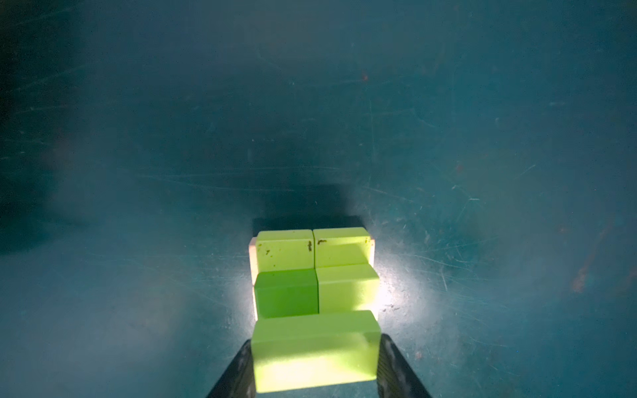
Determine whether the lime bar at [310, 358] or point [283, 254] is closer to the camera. I'd say the lime bar at [310, 358].
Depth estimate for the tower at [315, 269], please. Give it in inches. Maybe 4.8 inches.
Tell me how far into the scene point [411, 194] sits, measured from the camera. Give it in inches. Approximately 5.8 inches.
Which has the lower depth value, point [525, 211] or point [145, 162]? Point [145, 162] is closest.
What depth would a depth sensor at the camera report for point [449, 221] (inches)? Approximately 6.1 inches.
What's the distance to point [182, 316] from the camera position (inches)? About 6.2 inches.
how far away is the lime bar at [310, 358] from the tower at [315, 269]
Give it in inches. My estimate is 1.6 inches.
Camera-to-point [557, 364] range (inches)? The depth is 7.8 inches.
